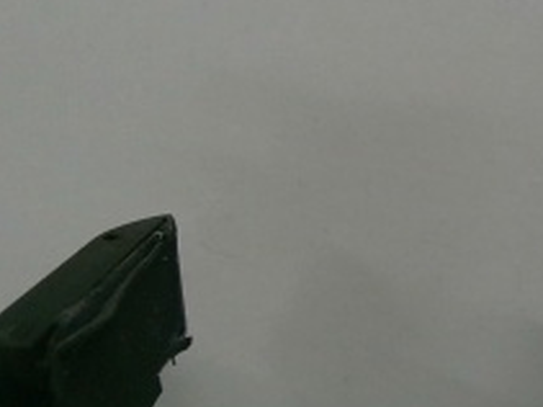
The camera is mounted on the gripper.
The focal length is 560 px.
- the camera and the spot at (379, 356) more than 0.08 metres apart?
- Yes.
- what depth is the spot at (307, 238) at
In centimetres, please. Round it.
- Approx. 14 centimetres.
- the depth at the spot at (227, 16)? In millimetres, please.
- Approx. 188 millimetres.
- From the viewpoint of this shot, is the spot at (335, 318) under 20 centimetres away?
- Yes.
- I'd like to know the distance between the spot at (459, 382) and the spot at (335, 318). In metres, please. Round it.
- Approx. 0.03 metres.
